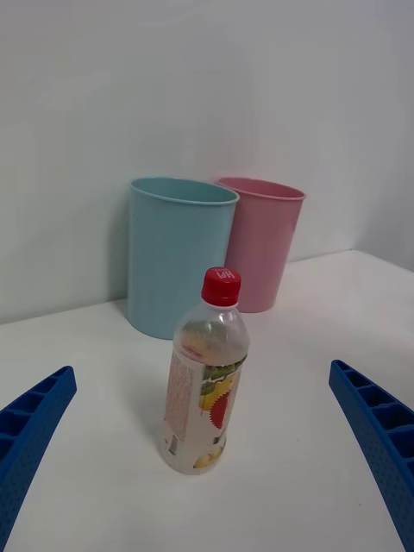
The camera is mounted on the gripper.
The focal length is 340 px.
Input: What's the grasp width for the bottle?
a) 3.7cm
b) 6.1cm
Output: b)
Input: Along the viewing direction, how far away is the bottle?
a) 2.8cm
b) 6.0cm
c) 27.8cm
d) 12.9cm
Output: c)
